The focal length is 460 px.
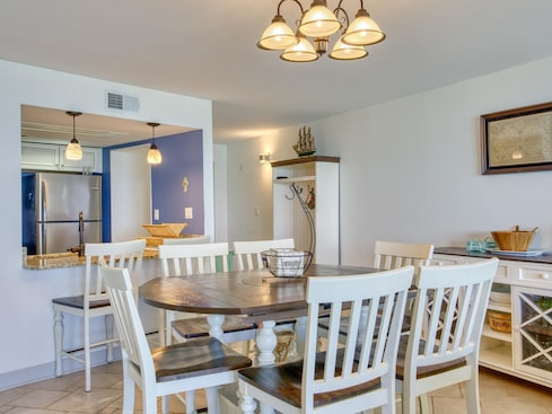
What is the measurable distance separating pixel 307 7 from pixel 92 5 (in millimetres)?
1089

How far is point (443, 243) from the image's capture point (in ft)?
12.8

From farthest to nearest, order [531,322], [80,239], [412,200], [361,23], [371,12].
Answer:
[80,239] → [412,200] → [531,322] → [371,12] → [361,23]

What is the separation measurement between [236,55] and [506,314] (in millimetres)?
2535

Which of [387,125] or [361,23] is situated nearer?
[361,23]

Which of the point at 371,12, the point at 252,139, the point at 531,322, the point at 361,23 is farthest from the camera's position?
the point at 252,139

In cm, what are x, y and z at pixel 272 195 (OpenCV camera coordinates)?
(-4, -15, 588)

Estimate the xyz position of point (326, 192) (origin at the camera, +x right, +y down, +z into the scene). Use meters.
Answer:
(0.56, -0.16, 5.00)

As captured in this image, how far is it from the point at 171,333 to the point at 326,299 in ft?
5.55

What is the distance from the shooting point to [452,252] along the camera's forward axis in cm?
337

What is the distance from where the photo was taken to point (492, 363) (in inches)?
123

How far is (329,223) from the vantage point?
4982mm

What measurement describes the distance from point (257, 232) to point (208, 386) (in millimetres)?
4551

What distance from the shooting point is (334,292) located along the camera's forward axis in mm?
1428

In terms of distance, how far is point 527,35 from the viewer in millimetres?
2742

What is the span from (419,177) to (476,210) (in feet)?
2.13

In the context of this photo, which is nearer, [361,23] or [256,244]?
[361,23]

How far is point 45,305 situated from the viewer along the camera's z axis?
134 inches

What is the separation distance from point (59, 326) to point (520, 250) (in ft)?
10.9

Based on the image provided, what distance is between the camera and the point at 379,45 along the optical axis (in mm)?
2912

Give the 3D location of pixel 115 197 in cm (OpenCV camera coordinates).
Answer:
(-203, -11, 584)

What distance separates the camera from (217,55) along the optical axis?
3.08 meters

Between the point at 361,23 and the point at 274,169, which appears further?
the point at 274,169
